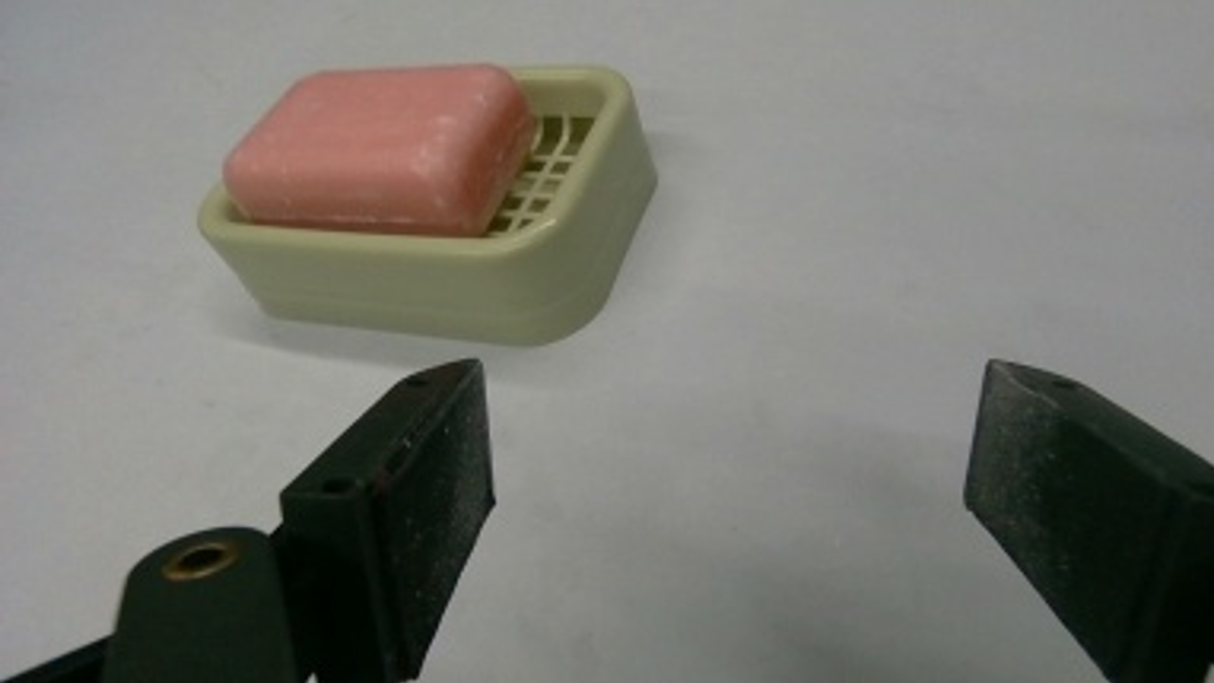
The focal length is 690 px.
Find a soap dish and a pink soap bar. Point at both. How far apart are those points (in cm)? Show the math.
Soap dish: pixel (513, 287), depth ~ 17.4 cm
Pink soap bar: pixel (386, 150), depth ~ 18.0 cm
Gap across the image ~ 5.1 cm
Depth gap = 18.0 - 17.4 = 0.6 cm
Total distance = sqrt(gap across the image**2 + depth gap**2) = sqrt(5.1**2 + 0.6**2) = 5.1 cm
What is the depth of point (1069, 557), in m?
0.08
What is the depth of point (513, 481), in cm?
16.6
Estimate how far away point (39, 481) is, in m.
0.19
